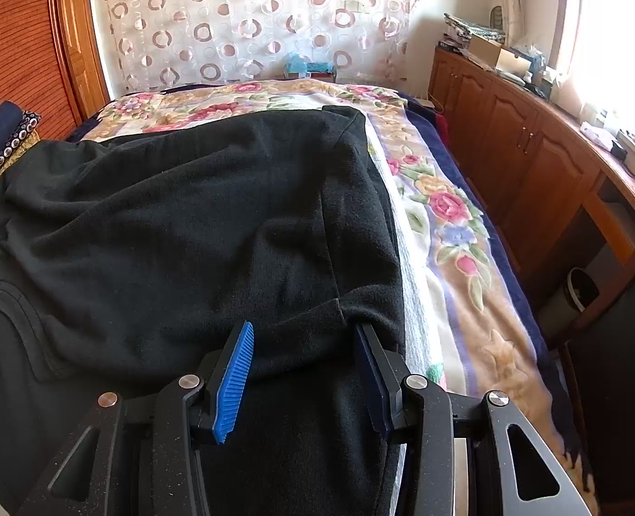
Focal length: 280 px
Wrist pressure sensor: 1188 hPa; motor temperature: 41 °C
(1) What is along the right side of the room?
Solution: It is a brown wooden cabinet with a countertop.
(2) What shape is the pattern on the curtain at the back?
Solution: The curtain has a pattern of circles and rings.
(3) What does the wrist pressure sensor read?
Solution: The wrist pressure sensor reads 1188 hPa.
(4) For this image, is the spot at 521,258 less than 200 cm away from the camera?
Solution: yes
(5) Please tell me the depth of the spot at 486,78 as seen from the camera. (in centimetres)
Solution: About 101.7 cm from the camera.
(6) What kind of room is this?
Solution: It looks like a bedroom.
